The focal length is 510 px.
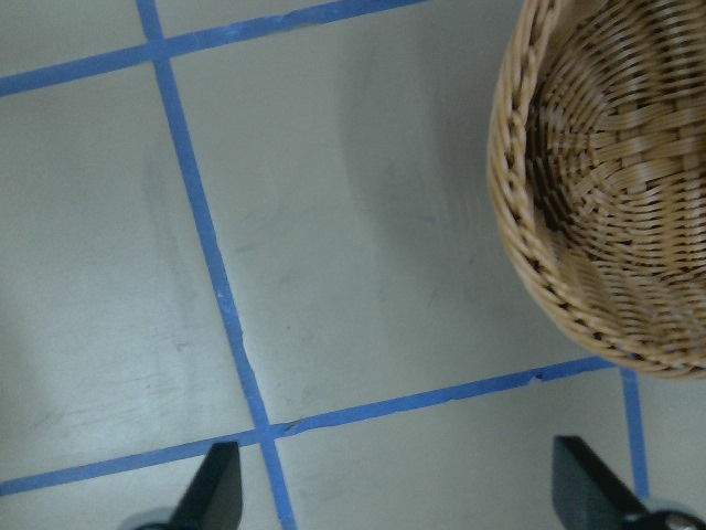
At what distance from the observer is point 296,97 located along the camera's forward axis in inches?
11.40

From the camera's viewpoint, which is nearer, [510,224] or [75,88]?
[510,224]

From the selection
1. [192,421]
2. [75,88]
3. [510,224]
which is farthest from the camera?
[192,421]

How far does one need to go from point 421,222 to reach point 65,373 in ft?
0.78

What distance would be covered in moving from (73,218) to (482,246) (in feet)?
0.79

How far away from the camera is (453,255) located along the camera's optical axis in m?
0.31

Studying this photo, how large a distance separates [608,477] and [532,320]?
20.6cm

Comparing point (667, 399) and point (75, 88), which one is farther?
point (667, 399)

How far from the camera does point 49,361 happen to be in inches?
12.40

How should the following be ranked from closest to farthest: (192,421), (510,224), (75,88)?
(510,224) → (75,88) → (192,421)

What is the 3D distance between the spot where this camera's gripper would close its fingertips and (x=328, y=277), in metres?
0.16

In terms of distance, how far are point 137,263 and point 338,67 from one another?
16.3 cm

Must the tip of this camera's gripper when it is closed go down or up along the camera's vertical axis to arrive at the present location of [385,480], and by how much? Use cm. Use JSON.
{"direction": "down", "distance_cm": 8.4}

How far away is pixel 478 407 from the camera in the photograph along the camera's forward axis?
32.9cm

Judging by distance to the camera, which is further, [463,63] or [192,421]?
[192,421]

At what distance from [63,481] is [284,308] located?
7.31 inches

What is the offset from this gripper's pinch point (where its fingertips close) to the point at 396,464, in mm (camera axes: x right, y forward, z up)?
(15, 175, -72)

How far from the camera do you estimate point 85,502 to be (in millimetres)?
334

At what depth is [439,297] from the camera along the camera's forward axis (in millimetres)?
314

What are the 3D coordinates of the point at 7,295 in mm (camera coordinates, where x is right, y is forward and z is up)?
(-209, 306, -18)

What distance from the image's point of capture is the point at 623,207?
0.987 feet

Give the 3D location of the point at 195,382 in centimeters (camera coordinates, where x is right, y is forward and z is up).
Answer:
(-9.9, 32.0, -7.3)

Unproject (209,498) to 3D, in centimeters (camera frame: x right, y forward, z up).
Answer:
(-3.3, 11.6, -5.3)

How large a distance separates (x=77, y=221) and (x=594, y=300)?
0.29 m

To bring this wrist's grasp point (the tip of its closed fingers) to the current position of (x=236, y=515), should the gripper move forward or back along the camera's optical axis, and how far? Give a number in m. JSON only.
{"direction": "back", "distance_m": 0.020}

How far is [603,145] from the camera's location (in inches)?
11.58

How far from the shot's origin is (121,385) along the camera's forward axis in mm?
319
